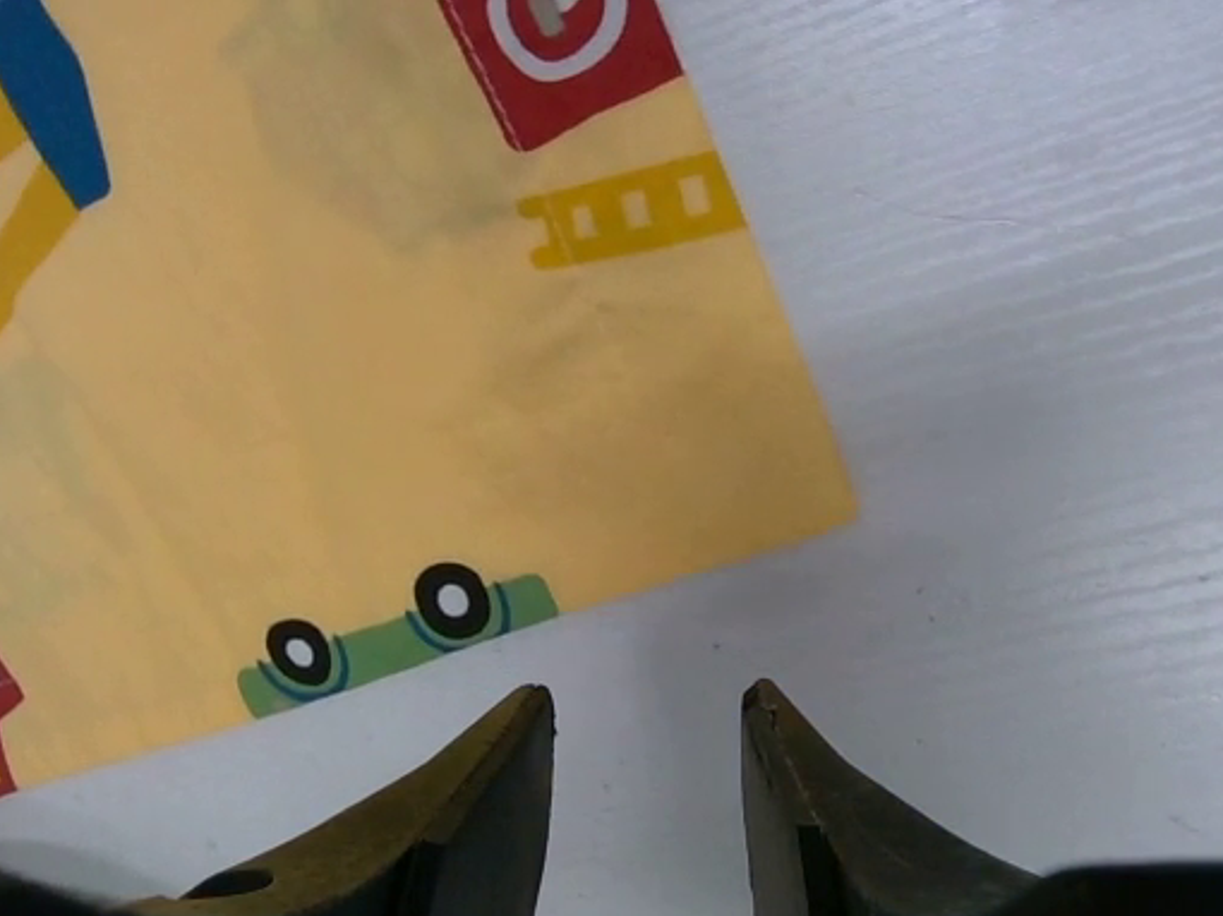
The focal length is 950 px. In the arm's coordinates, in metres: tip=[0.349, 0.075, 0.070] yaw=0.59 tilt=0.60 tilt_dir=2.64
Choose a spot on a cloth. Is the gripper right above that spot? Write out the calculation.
Cloth: at (351, 344)
Where the gripper would land: (717, 606)
Error right in the image ≈ -0.073 m
Error up in the image ≈ 0.050 m
Image right, in the arm's axes = (cos(yaw), sin(yaw)) = (cos(0.59), sin(0.59)) = (0.831, 0.556)
Image up, in the arm's axes = (-sin(yaw), cos(yaw)) = (-0.556, 0.831)
Move = error right * image right + error up * image up = -0.073 * (0.831, 0.556) + 0.050 * (-0.556, 0.831) = (-0.088, 0.001) m
Goal = tip + move = (0.349, 0.075) + (-0.088, 0.001) = (0.261, 0.076) m
Length of the move = sqrt((-0.088)^2 + 0.001^2) = 0.088 m
Lined up (within 0.02 m)? 0.088 >= 0.02, so no
